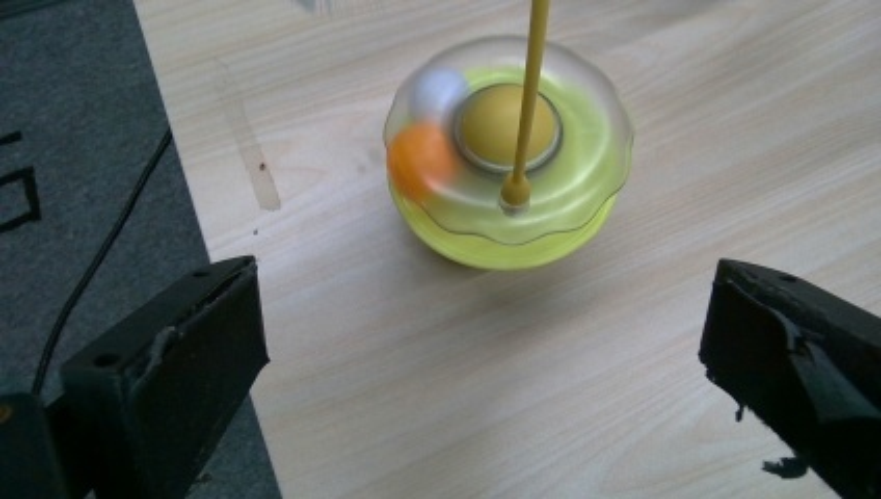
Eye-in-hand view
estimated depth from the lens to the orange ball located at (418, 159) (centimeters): 15
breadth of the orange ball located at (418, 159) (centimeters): 2
